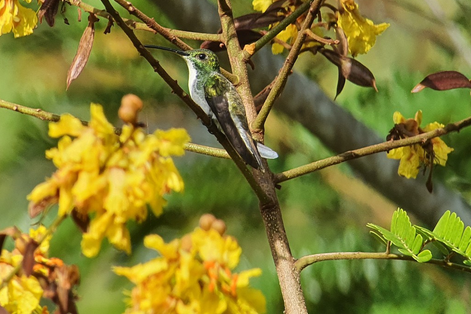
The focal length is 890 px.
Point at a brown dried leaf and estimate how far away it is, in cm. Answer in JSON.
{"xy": [82, 51], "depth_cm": 45.4}
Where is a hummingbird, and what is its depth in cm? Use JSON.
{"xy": [221, 103], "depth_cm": 50.9}
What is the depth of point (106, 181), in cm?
31.7
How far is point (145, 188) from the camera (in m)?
0.320
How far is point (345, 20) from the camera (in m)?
0.515
